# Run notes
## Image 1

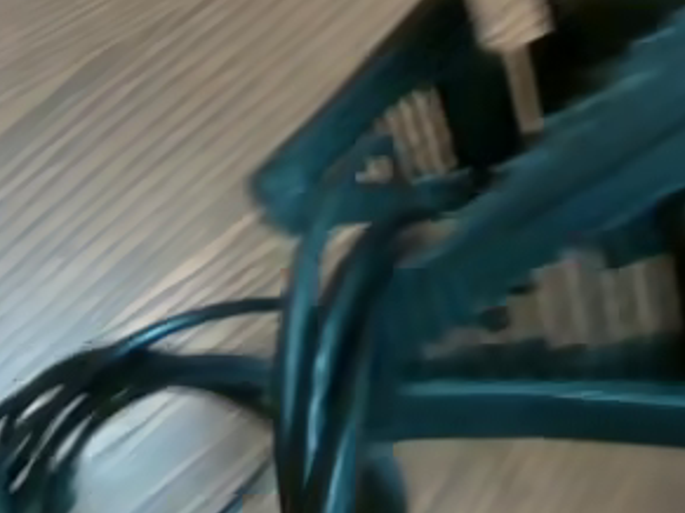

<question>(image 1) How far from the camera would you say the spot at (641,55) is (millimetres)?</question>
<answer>109 millimetres</answer>
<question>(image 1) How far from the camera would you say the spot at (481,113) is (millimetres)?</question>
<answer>214 millimetres</answer>
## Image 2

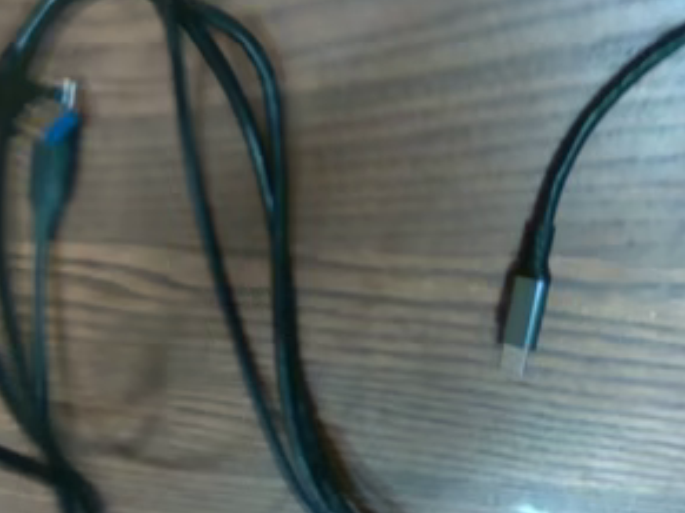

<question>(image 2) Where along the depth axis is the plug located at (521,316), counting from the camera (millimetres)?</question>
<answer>223 millimetres</answer>
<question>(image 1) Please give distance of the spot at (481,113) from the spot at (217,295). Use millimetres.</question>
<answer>202 millimetres</answer>
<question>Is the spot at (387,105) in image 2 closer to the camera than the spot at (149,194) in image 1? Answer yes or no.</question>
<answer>Yes</answer>
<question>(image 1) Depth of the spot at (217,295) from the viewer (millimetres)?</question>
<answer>379 millimetres</answer>
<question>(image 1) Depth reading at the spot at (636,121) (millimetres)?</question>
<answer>101 millimetres</answer>
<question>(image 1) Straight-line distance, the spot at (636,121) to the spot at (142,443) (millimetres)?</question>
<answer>286 millimetres</answer>
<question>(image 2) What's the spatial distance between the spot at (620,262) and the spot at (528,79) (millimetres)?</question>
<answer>58 millimetres</answer>
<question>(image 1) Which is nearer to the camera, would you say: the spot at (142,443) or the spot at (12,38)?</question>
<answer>The spot at (142,443)</answer>
